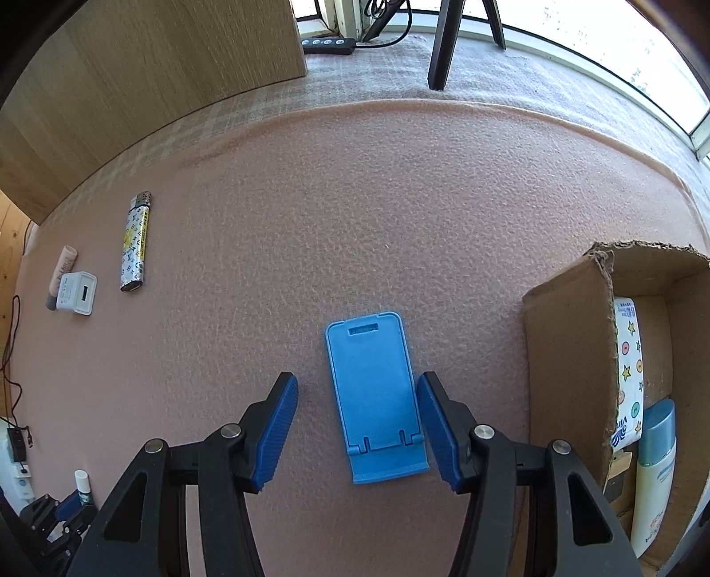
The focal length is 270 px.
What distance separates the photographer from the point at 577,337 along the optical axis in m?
0.08

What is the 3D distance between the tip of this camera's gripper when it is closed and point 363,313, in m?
0.03

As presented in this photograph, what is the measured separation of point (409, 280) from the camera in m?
0.13

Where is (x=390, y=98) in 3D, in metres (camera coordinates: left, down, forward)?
(-0.026, -0.163, 0.166)

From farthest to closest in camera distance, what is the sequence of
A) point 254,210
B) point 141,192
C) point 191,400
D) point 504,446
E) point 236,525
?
1. point 141,192
2. point 254,210
3. point 191,400
4. point 504,446
5. point 236,525

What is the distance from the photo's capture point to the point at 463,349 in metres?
0.12

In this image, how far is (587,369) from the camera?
0.07 meters

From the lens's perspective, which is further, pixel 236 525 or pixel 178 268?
pixel 178 268

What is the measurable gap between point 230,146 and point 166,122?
0.14 metres

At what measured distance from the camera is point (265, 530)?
11.1 centimetres

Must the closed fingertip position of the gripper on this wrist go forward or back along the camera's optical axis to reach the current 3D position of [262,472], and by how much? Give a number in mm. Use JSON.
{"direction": "back", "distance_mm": 62}

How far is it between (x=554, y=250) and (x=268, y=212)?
17.3cm

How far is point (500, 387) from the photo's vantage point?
0.12 metres

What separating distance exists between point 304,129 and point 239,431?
187 millimetres

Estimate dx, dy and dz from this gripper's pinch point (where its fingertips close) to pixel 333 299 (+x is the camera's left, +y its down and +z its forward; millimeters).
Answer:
(13, -41, 6)

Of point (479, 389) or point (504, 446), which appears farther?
point (479, 389)

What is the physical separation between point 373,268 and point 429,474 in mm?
107

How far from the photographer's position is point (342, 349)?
125 millimetres

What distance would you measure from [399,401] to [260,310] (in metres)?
0.08

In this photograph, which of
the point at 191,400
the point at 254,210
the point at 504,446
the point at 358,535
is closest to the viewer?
the point at 504,446

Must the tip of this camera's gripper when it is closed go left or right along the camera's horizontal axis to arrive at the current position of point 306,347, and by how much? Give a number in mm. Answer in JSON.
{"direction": "left", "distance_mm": 25}

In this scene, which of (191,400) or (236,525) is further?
(191,400)

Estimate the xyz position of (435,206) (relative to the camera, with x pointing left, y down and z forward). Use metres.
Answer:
(-0.044, -0.057, 0.141)

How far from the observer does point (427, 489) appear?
0.11 m

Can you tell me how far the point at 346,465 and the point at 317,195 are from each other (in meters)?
0.15

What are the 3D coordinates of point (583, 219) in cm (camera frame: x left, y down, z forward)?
(-15.6, -6.1, 13.2)

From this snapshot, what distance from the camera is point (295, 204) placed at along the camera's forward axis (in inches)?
5.85
